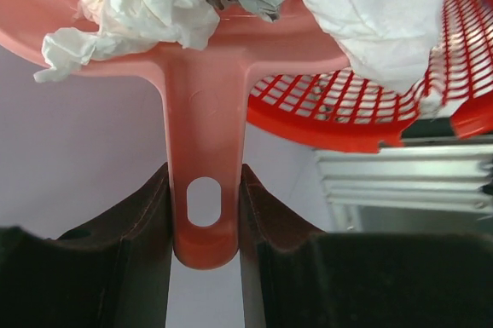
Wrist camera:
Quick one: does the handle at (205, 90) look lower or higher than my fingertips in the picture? Higher.
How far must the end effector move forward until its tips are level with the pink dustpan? About 0.012 m.
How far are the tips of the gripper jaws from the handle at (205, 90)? About 0.054 m.
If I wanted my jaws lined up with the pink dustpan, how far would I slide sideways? 0.055 m left.
